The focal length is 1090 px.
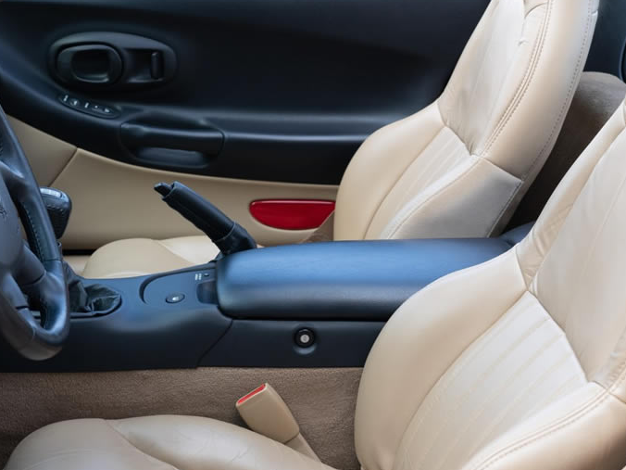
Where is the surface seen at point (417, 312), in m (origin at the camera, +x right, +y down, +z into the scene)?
(0.13, 0.10, 1.39)

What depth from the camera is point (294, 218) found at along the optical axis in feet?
7.98

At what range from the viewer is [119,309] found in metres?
1.59

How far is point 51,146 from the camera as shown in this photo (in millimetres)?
2380

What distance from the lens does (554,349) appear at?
1.15m

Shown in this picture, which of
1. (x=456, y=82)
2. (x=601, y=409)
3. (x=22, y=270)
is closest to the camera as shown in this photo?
(x=601, y=409)

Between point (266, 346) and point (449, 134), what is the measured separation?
22.3 inches

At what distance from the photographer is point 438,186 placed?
1.77 m

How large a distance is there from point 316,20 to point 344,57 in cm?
10

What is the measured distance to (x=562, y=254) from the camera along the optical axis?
1223mm

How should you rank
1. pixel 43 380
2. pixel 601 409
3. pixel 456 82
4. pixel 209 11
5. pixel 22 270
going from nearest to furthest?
pixel 601 409, pixel 22 270, pixel 43 380, pixel 456 82, pixel 209 11

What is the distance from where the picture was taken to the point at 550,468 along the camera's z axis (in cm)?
98

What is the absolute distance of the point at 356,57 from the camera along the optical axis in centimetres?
237

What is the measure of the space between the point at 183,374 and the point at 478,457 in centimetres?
65

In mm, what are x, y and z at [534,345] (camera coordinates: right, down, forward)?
(240, 120, 1196)

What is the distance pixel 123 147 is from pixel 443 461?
1361 mm

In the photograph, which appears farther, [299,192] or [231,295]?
[299,192]

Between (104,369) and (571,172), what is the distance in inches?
27.9

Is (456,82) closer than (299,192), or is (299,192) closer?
(456,82)

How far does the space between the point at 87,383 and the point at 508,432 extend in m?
0.74

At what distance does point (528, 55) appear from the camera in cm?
165

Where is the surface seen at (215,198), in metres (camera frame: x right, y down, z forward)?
(-0.22, -0.08, 2.42)
